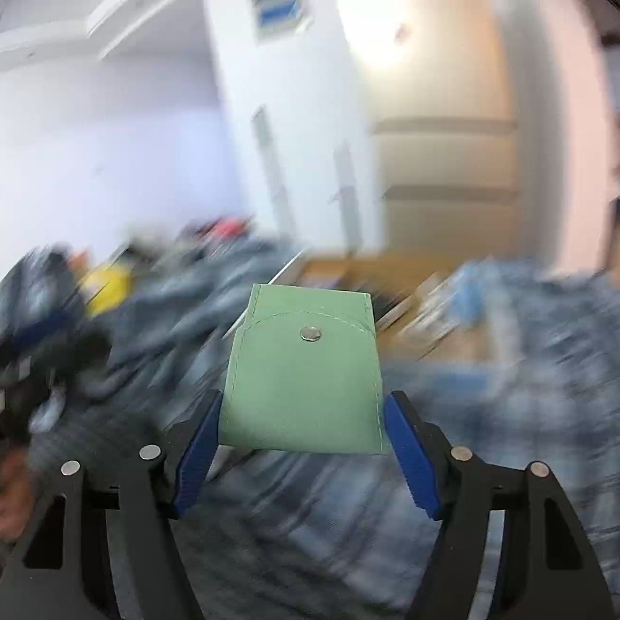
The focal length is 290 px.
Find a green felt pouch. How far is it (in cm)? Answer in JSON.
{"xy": [299, 390], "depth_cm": 12.4}
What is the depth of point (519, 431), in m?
0.17
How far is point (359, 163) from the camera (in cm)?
140.0
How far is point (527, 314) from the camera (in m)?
0.27
